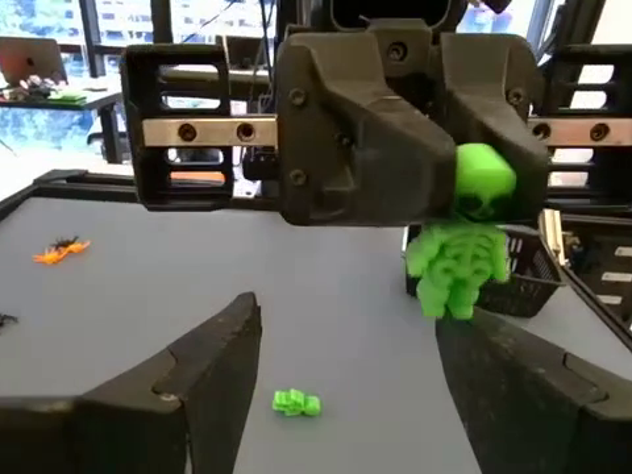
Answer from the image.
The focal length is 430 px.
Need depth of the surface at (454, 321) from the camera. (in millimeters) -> 93 millimeters.
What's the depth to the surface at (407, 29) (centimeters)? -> 14.0 centimeters.
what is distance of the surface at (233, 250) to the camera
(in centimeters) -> 51.8 centimeters.
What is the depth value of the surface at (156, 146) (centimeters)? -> 14.6 centimeters.
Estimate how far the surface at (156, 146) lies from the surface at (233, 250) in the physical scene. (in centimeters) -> 37.8 centimeters.
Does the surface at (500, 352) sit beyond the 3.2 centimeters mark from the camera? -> Yes.
